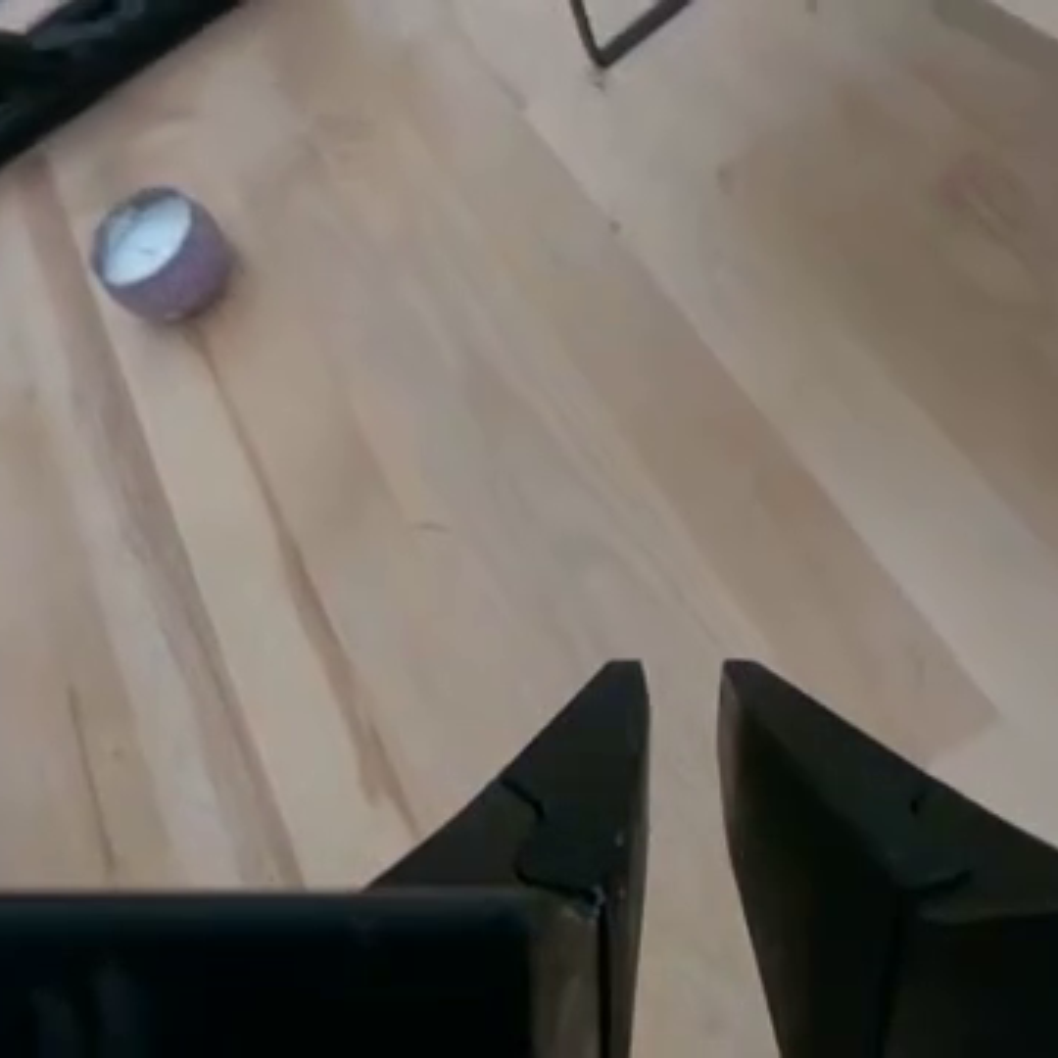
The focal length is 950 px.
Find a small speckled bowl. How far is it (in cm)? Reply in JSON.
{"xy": [183, 283], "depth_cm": 44.9}
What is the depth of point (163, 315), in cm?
45.8
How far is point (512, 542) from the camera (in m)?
0.370
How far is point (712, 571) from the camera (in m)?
0.343
